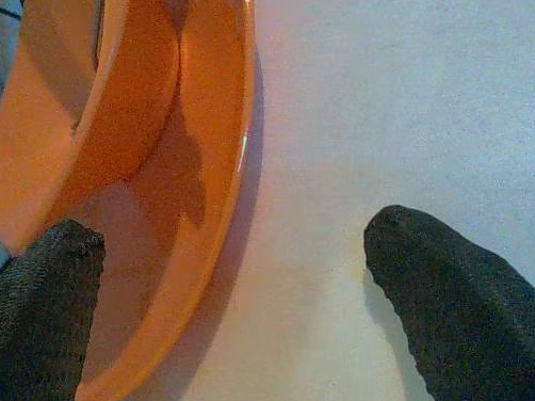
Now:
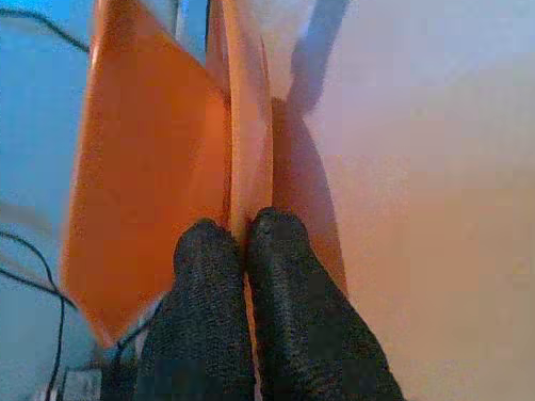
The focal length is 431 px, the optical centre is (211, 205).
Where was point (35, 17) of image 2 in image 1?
out of view
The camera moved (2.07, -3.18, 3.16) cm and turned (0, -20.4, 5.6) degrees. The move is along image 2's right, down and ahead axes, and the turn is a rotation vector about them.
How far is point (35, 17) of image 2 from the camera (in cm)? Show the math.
In image 1: out of view, so can't triangulate
Depth by eye: about 33.1 cm
